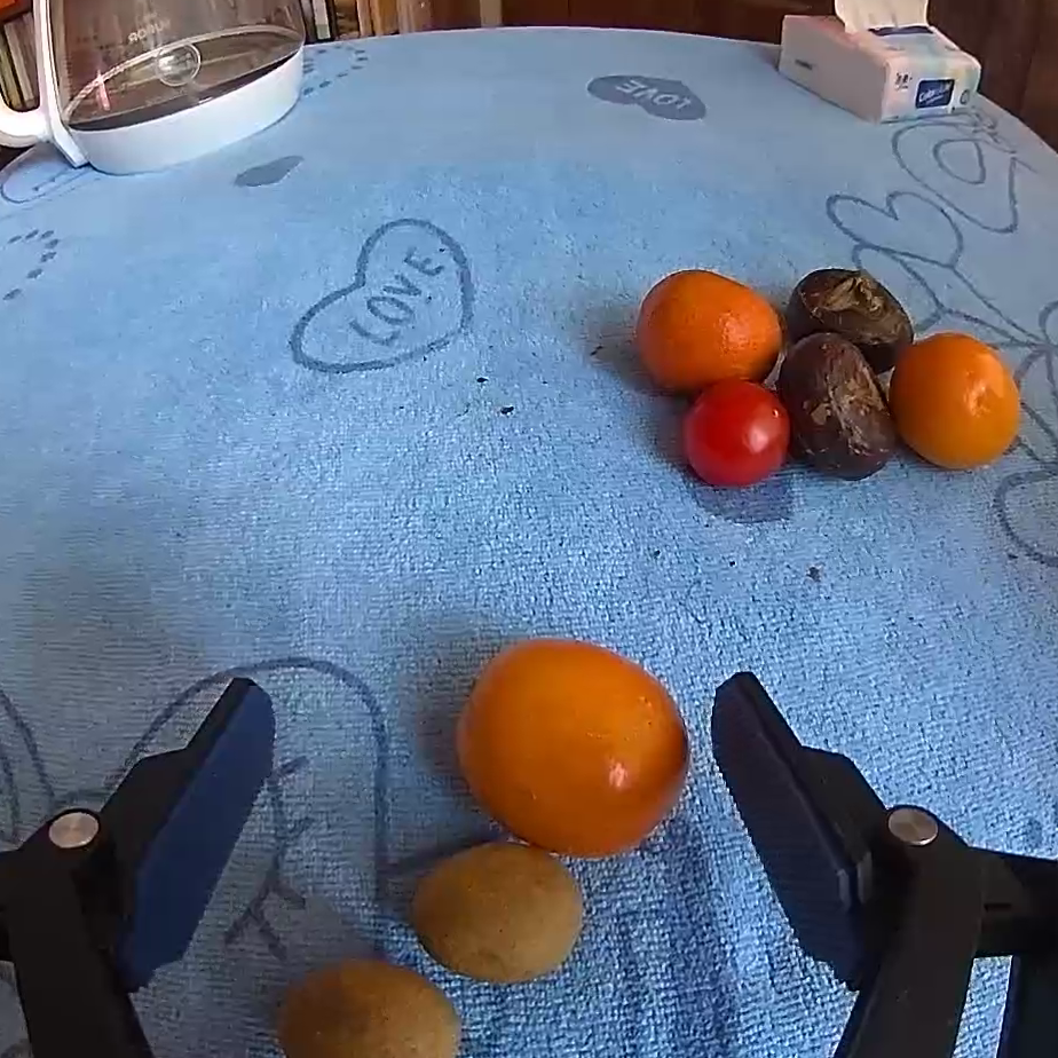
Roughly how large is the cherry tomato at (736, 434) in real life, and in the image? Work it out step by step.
Actual size ≈ 2.6 cm
Edge pixels: (736, 381), (736, 486)
Apparent size = 486 − 381 = 105 px
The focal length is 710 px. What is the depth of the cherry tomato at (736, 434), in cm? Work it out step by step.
Depth = focal length × actual size / apparent size = 710 × 2.6 / 105 = 17.6 cm
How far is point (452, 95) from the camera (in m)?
0.345
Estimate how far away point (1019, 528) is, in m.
0.161
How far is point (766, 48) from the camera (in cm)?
41.9
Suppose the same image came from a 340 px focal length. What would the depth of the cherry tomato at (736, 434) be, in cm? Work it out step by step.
Depth = focal length × actual size / apparent size = 340 × 2.6 / 105 = 8.4 cm
